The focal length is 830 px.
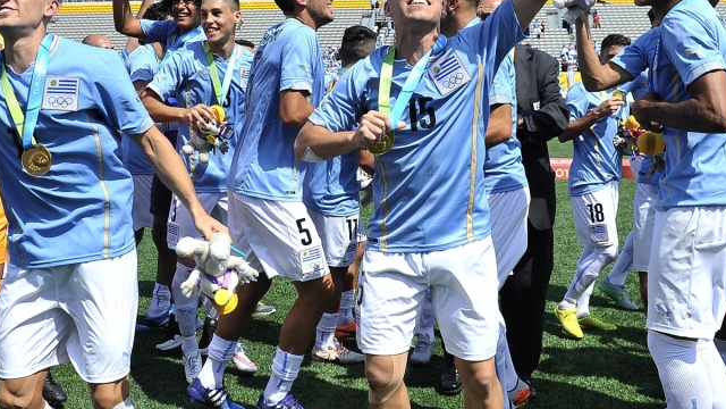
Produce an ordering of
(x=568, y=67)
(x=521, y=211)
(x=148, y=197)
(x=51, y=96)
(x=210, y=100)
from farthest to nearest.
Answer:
1. (x=568, y=67)
2. (x=148, y=197)
3. (x=210, y=100)
4. (x=521, y=211)
5. (x=51, y=96)

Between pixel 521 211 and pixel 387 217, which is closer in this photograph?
pixel 387 217

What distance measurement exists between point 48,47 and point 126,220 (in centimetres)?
78

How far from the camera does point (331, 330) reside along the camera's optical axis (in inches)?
242

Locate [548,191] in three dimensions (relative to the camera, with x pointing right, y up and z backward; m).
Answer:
(1.14, 0.08, -5.16)

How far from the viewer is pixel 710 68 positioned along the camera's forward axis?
3.43m

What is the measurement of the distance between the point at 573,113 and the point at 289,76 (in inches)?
124

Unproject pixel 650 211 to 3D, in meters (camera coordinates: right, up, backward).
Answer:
(1.34, -0.03, -3.95)

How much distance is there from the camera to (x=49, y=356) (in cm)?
343

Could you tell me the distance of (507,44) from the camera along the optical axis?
3.53 meters

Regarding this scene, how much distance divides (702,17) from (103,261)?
2.72 meters

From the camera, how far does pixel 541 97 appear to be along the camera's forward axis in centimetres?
506

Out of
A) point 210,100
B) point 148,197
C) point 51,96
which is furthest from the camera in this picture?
point 148,197

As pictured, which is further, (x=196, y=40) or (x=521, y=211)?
(x=196, y=40)

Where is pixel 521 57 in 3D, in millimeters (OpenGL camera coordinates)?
(966, 901, -5101)

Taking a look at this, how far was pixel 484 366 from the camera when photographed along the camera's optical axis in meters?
3.54

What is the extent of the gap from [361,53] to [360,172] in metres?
1.04

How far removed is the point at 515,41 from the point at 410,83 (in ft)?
1.57

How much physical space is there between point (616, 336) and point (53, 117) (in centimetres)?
492

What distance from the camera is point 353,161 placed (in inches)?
224

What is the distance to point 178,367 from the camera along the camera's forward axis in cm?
590

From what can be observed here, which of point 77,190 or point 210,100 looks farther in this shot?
point 210,100

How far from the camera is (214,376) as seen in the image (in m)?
4.93
